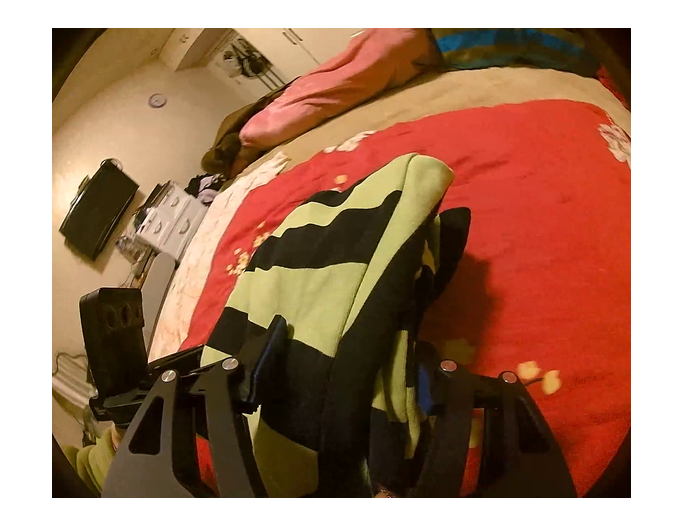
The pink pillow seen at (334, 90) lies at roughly 50.8 centimetres from the camera.
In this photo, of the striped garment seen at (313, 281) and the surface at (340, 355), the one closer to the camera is the surface at (340, 355).
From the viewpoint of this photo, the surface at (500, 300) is 13.4 centimetres away.
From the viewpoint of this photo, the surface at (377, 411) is 7.0 centimetres away.
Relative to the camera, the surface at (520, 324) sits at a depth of 11.5 centimetres.
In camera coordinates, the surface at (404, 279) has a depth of 8.5 centimetres.
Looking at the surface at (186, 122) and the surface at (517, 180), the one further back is the surface at (186, 122).
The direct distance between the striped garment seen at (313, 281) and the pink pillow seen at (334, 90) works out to 66.1 centimetres.
